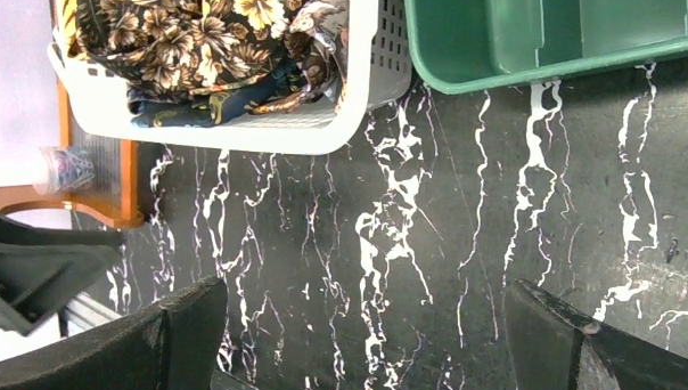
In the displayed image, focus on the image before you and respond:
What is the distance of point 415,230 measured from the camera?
1.214ft

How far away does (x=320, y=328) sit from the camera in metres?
0.450

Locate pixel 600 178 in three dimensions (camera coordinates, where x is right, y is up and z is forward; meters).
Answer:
(0.151, 0.010, 0.279)

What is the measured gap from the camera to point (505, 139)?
1.037ft

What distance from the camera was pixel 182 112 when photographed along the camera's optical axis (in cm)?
37.6

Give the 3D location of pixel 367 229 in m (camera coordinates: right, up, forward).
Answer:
(0.020, -0.028, 0.400)

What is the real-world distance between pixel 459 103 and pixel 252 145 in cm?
14.1

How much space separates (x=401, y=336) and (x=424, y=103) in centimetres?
18.3

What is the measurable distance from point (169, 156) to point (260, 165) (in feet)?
0.519

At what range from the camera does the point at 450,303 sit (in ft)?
1.166

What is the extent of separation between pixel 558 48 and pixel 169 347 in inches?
9.76

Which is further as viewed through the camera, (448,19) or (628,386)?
(448,19)

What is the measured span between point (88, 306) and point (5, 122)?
0.943 feet

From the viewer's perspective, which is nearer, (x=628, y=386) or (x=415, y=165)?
(x=628, y=386)

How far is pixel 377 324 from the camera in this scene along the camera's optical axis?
0.405 meters

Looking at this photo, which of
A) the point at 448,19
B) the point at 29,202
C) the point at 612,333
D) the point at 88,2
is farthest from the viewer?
the point at 29,202

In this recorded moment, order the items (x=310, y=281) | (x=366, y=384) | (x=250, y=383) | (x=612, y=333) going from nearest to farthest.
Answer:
1. (x=612, y=333)
2. (x=366, y=384)
3. (x=310, y=281)
4. (x=250, y=383)

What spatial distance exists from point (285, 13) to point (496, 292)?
220 mm

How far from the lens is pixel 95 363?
0.279 feet

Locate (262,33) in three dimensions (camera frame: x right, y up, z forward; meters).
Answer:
(-0.042, 0.084, 0.268)

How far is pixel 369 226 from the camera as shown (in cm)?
39.9

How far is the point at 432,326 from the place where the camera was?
0.368m
